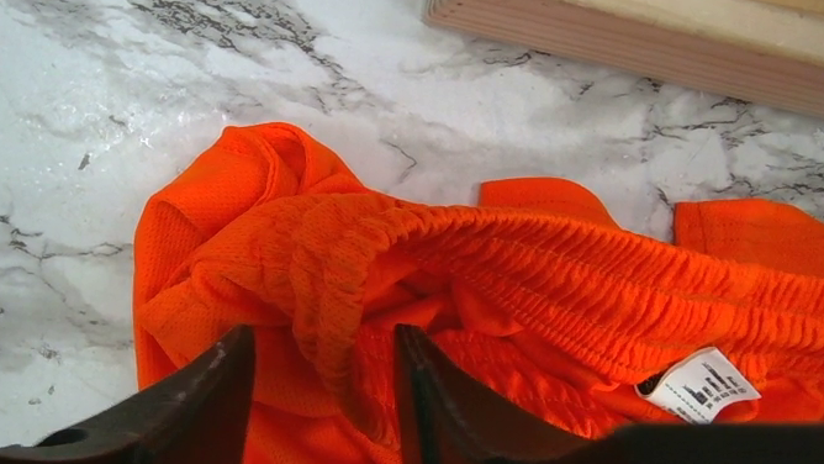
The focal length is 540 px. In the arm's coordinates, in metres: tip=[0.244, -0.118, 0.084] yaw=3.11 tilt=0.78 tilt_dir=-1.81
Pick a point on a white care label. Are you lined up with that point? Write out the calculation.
White care label: pixel (702, 385)
Going straight down, the gripper lands at: (326, 336)
Gap right in the image ≈ 0.139 m
Gap up in the image ≈ -0.029 m
Image right, in the arm's axes = (cos(yaw), sin(yaw)) = (cos(3.11), sin(3.11)) = (-1.000, 0.032)
Image up, in the arm's axes = (-sin(yaw), cos(yaw)) = (-0.032, -1.000)
Move = gap right * image right + gap up * image up = 0.139 * (-1.000, 0.032) + (-0.029) * (-0.032, -1.000) = (-0.138, 0.033) m
Target = tip + move = (0.244, -0.118) + (-0.138, 0.033) = (0.106, -0.085) m
Length of the move = sqrt((-0.138)^2 + 0.033^2) = 0.142 m
Lined up (within 0.02 m)? 0.142 >= 0.02, so no
